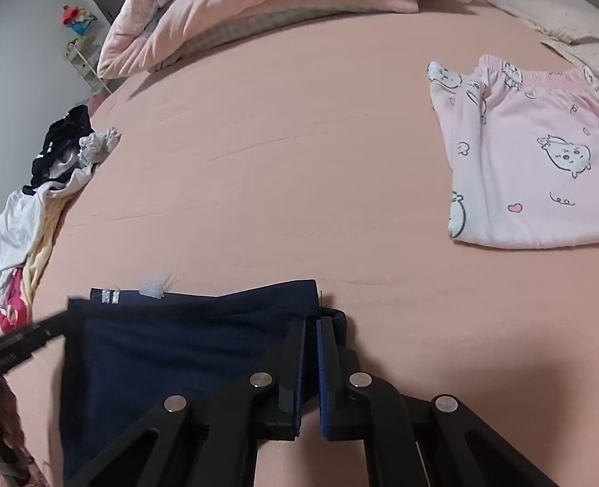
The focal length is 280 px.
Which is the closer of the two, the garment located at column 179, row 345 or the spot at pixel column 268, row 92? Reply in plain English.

Comparing how far the garment located at column 179, row 345 and the spot at pixel column 268, row 92 are from the camera, the nearer is the garment located at column 179, row 345.

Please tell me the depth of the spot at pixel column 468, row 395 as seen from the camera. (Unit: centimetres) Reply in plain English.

The depth at the spot at pixel column 468, row 395 is 10.1cm.

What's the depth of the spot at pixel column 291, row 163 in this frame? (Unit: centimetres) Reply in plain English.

The camera is separated from the spot at pixel column 291, row 163 by 22.1cm.

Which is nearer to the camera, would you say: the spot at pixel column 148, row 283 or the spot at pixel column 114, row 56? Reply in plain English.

Depth-wise, of the spot at pixel column 148, row 283 and the spot at pixel column 114, row 56, the nearer is the spot at pixel column 148, row 283.

